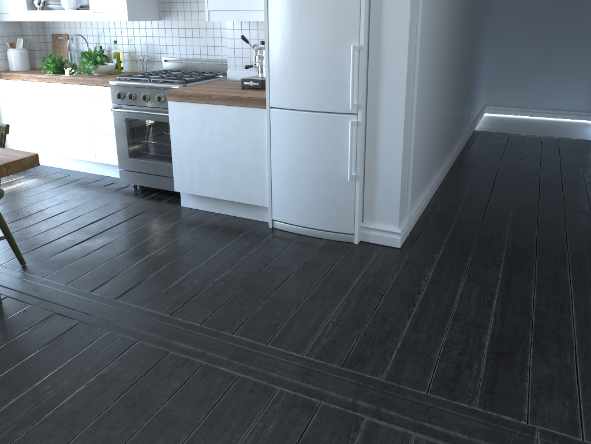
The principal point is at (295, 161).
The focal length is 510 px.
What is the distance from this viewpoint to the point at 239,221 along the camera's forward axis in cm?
352

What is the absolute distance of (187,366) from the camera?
2.07 metres

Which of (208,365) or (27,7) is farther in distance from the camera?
(27,7)

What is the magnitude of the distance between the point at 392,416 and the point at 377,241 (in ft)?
4.65

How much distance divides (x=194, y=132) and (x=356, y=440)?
2.30m

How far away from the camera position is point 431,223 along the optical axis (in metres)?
3.47

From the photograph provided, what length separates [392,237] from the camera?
10.2 feet

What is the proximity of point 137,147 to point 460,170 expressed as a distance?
112 inches

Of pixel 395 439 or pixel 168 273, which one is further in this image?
pixel 168 273

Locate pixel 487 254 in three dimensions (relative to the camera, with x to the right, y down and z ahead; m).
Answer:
(1.14, 0.55, 3.02)

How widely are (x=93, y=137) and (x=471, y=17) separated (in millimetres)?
3718

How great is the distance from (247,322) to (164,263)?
80 cm

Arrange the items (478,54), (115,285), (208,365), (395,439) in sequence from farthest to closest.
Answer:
(478,54)
(115,285)
(208,365)
(395,439)

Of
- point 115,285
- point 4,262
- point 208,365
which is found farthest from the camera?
point 4,262

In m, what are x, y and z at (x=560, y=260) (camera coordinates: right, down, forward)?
(1.53, 0.57, 2.94)

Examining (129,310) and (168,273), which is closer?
(129,310)

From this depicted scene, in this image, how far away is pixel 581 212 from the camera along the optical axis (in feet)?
11.9

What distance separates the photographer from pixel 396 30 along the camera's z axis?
9.18 feet

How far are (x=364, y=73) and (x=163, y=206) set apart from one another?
1863 mm

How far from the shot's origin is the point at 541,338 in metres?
2.23

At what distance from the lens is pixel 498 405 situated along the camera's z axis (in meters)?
1.85

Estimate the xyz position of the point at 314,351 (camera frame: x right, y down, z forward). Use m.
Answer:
(0.08, 0.81, 2.16)

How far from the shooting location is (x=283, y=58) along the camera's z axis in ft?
9.98
